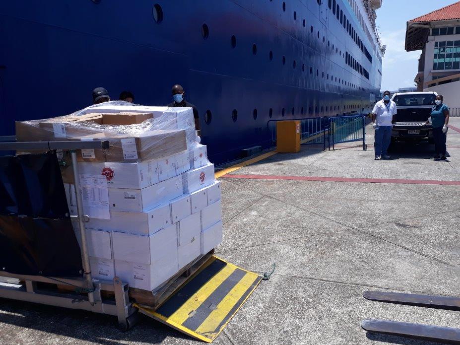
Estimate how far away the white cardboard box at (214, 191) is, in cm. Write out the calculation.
Edges: (219, 181), (207, 205)
Real size ≈ 25.1 cm
Apparent size = √((219 − 207)² + (205 − 181)²) = 27 px
Focal length ≈ 380 px
Distance from the camera = focal length × real size ÷ apparent size = 380 × 25.1 ÷ 27 = 353.3 cm
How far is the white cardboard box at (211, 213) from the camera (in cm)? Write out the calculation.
Edges: (220, 200), (201, 230)
Real size ≈ 34.6 cm
Apparent size = √((220 − 201)² + (230 − 200)²) = 36 px
Distance from the camera = focal length × real size ÷ apparent size = 380 × 34.6 ÷ 36 = 365.2 cm
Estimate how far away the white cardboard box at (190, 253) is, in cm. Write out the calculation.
Edges: (199, 234), (179, 269)
Real size ≈ 35.4 cm
Apparent size = √((199 − 179)² + (269 − 234)²) = 40 px
Distance from the camera = focal length × real size ÷ apparent size = 380 × 35.4 ÷ 40 = 336.3 cm
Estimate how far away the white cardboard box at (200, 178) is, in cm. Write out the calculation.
Edges: (182, 184), (214, 172)
Real size ≈ 31.0 cm
Apparent size = √((214 − 182)² + (184 − 172)²) = 34 px
Distance from the camera = focal length × real size ÷ apparent size = 380 × 31.0 ÷ 34 = 346.5 cm
